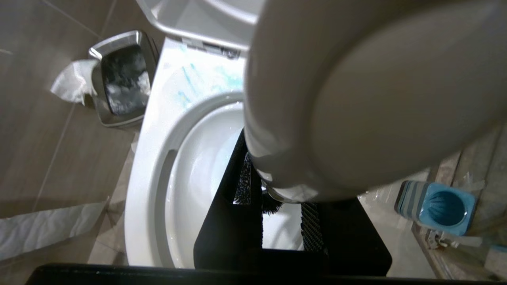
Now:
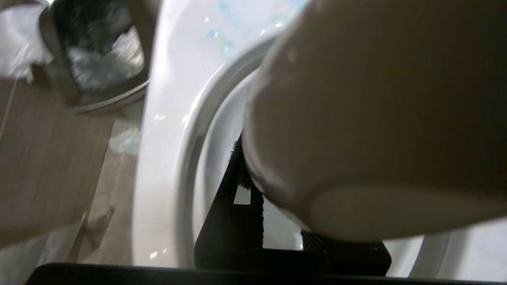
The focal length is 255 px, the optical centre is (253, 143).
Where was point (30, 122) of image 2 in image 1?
[79, 129]
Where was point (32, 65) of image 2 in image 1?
[86, 94]
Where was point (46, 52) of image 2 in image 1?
[94, 89]
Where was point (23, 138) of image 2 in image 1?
[74, 139]
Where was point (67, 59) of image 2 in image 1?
[106, 92]
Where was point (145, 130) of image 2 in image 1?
[139, 144]
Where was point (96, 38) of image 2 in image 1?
[126, 77]
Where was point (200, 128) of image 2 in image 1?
[173, 144]
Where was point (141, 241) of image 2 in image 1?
[130, 205]
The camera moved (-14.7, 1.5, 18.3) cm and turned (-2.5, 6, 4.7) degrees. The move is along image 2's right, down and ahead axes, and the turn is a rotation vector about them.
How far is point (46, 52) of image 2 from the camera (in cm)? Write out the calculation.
In image 1: (94, 89)
Lens distortion: small
Corrected for the turn = (94, 89) rotated by (2.5, -6, -4.7) degrees = (47, 88)
Disparity in y = 88 − 52 = 36 px
Pixels from centre = 88 − 143 = -55 px
Depth = (focal length × move down − pixels from centre × move ahead) ÷ disparity = (255 × 1.5 − (-55) × 18.3) ÷ 36 = (382.5 − (-1006.5)) ÷ 36 = 1389 ÷ 36 = 38.6 cm
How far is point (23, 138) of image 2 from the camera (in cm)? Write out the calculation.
In image 1: (74, 139)
Lens distortion: small
Corrected for the turn = (74, 139) rotated by (2.5, -6, -4.7) degrees = (31, 144)
Disparity in x = 31 − 23 = 8 px, too small to triangulate
Estimated depth ≈ 47.6 cm
